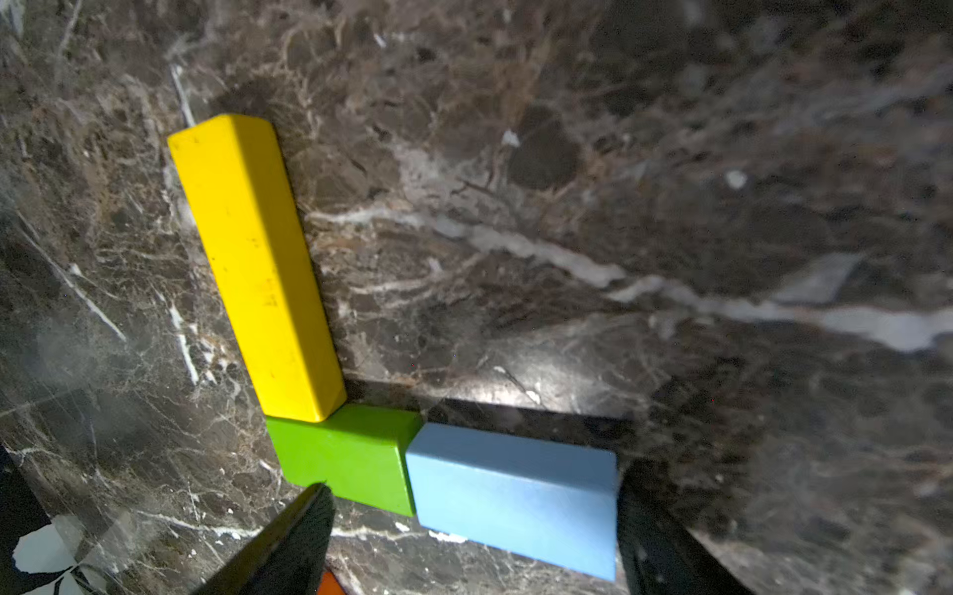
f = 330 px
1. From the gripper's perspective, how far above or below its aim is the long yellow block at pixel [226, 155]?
81 mm up
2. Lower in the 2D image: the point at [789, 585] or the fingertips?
the point at [789, 585]
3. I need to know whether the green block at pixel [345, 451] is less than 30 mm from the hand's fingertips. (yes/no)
no
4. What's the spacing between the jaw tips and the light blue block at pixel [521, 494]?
15 mm
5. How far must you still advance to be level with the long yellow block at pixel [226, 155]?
33 mm
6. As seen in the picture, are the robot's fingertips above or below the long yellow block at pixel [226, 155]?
below
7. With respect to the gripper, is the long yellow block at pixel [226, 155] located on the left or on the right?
left
